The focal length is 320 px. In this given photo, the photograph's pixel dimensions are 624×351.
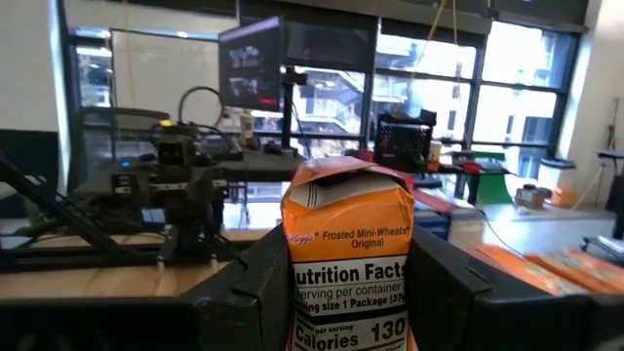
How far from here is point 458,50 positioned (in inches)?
152.36

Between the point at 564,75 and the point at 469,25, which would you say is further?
the point at 564,75

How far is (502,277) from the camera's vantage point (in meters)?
0.064

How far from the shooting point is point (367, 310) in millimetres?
86

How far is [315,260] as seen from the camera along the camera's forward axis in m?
0.084

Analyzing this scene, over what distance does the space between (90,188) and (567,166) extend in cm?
535.0

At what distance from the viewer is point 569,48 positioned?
4.233m

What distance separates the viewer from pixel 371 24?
357.3 cm

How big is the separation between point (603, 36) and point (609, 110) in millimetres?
975

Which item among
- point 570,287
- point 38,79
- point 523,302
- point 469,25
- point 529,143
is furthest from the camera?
point 529,143

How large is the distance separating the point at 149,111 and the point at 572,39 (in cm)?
524.4

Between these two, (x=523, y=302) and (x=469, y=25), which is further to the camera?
(x=469, y=25)

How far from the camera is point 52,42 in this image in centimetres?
285.1

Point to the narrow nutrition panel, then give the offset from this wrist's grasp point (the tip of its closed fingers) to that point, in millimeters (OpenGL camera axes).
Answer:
(304,292), offset (-14, -12, 25)

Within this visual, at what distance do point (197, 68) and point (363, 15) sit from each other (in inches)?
74.96

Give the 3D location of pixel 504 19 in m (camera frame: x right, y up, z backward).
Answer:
(2.339, 1.964, -3.906)

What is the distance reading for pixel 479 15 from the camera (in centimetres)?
382.9

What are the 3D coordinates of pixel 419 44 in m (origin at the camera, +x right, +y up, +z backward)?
(1.220, 1.570, -3.744)
